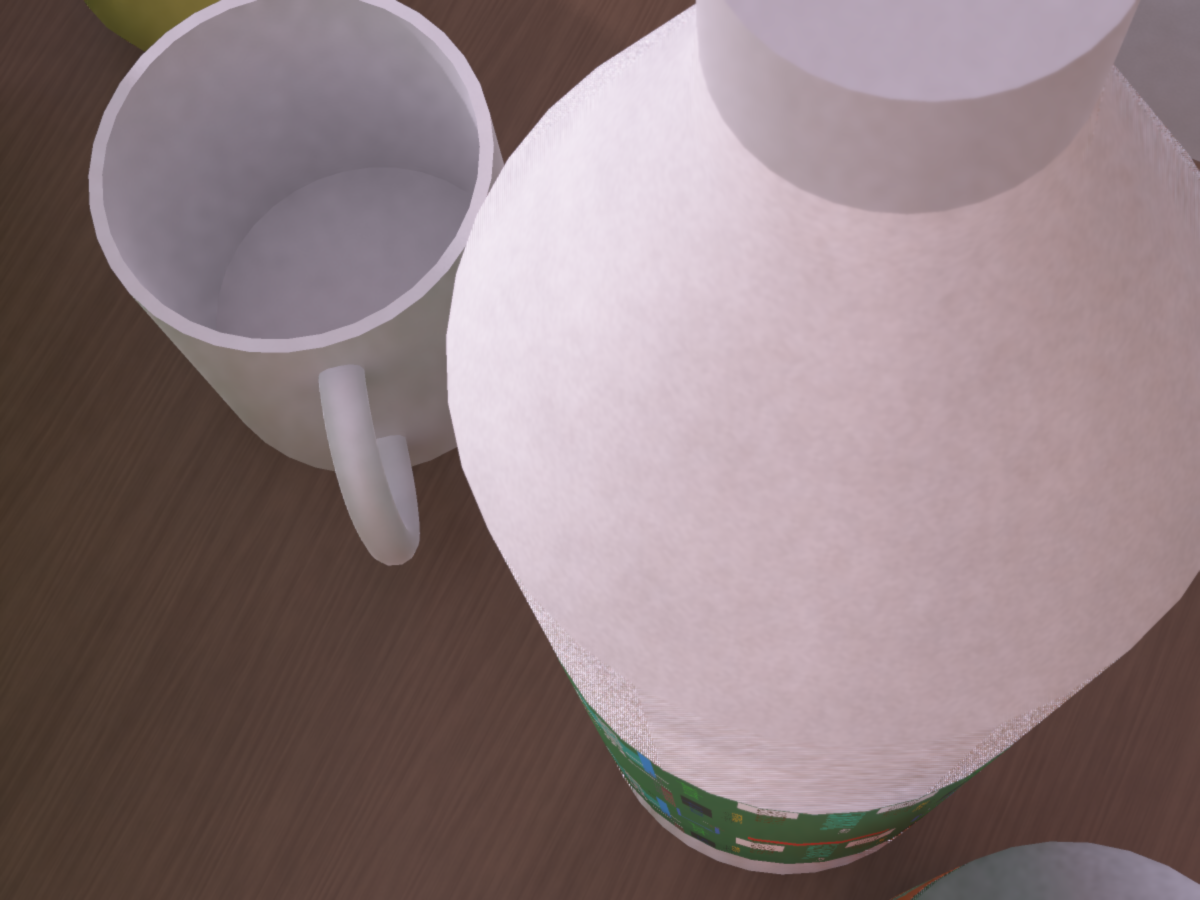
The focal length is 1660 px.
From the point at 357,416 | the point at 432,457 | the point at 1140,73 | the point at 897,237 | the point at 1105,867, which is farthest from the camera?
the point at 1140,73

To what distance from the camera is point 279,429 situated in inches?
15.76

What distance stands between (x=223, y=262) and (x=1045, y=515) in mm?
327

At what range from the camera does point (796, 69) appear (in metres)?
0.10

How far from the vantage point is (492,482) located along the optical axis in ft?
0.57

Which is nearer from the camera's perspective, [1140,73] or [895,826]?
[895,826]

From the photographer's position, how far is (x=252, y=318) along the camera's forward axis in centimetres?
43.7

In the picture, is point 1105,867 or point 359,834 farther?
point 359,834

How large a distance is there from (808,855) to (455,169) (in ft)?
0.66

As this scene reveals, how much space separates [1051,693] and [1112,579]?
1.5cm

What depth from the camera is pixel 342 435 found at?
348mm

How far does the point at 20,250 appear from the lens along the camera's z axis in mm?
453

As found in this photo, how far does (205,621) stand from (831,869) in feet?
0.54

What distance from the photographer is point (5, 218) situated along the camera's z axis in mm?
456

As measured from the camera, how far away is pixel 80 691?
16.33 inches

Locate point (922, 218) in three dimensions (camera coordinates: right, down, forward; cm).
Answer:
(2.3, -1.6, 11.7)

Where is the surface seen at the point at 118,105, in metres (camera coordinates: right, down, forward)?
(-0.106, -0.076, 0.364)
